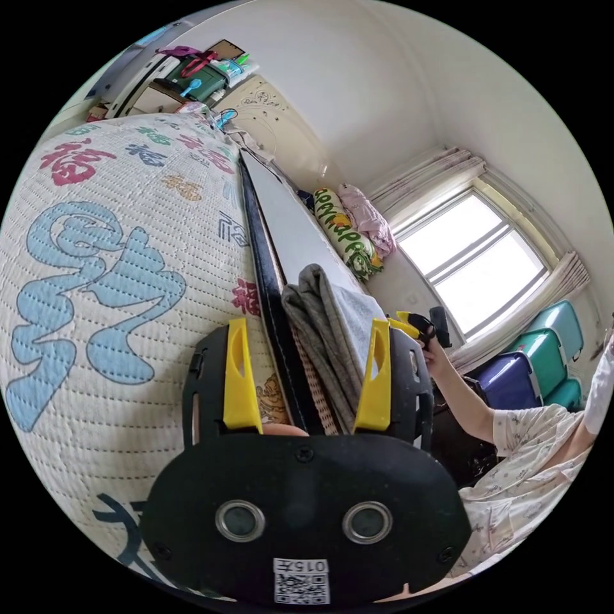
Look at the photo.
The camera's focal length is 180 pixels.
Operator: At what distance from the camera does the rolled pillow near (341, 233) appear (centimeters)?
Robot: 163.6 cm
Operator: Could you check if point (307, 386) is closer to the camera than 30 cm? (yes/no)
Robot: yes
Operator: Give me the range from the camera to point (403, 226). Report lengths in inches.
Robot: 83.1 in
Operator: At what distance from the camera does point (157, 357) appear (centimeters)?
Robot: 9.9 cm
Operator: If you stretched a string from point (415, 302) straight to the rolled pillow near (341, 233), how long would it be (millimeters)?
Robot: 1081 mm
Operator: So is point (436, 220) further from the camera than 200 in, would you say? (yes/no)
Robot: no
